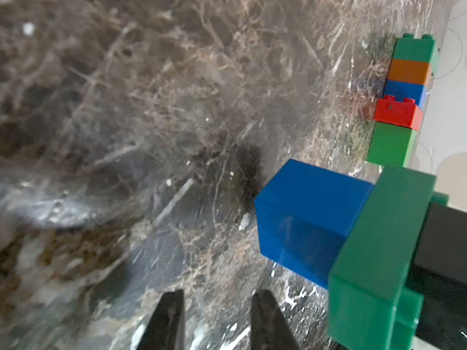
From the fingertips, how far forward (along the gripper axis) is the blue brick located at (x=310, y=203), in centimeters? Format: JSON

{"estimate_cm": 3.7}

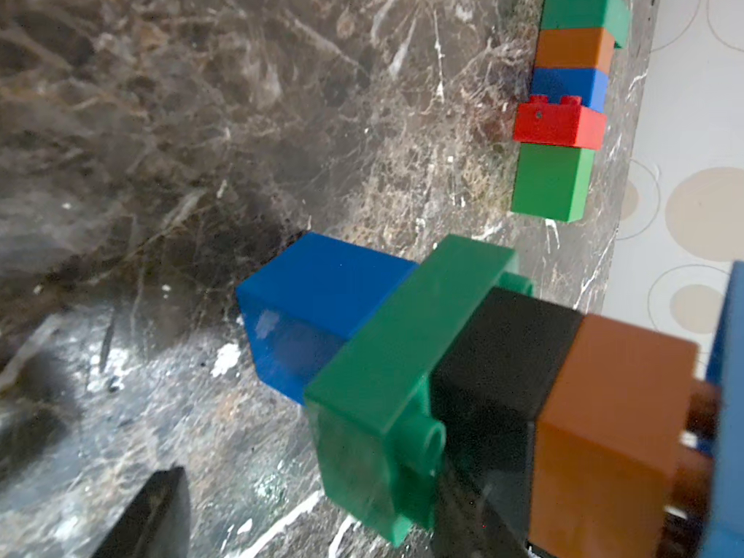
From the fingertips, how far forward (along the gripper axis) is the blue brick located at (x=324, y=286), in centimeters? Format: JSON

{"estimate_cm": 4.4}

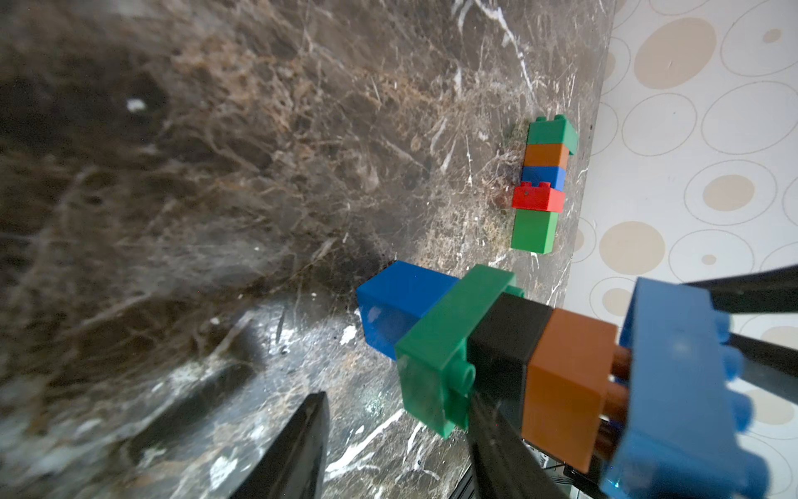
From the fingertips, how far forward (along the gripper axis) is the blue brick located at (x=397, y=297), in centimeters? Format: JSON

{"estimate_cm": 3.9}

